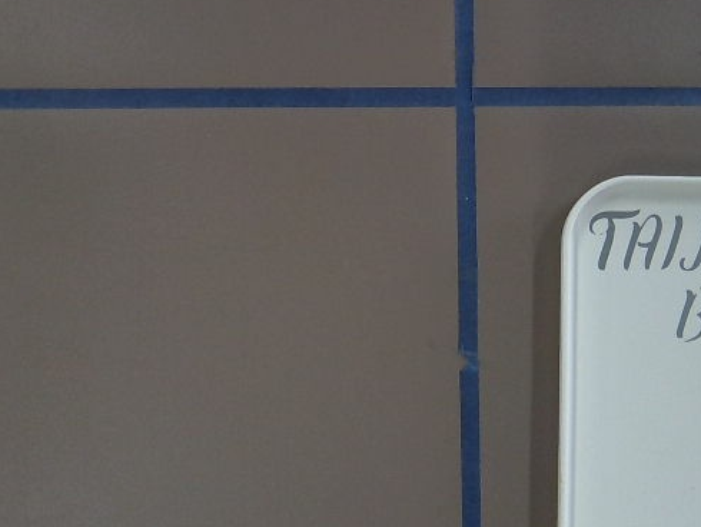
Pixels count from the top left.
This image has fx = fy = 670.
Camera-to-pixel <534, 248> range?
approximately 34.1 cm

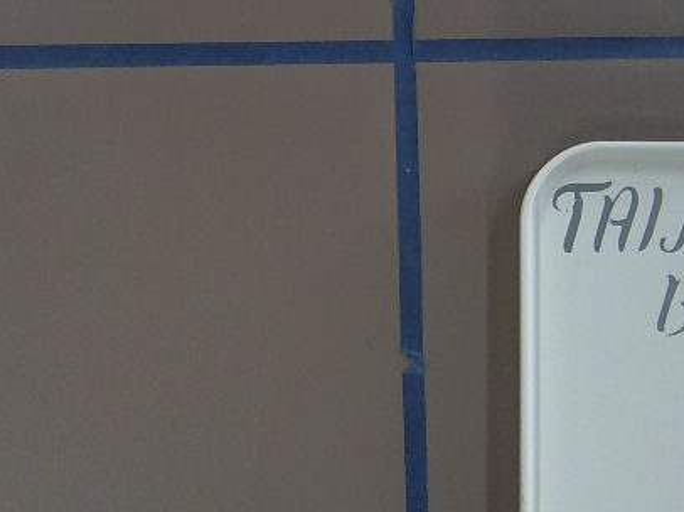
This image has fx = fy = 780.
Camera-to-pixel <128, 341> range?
approximately 33.7 cm

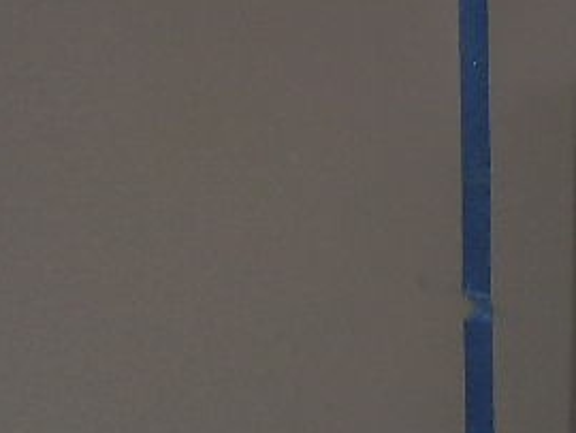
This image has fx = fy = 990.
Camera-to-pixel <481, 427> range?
approximately 34.8 cm

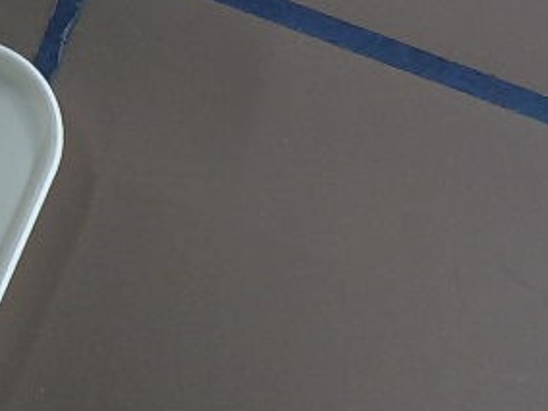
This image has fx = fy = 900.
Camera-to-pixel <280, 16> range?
approximately 33.2 cm

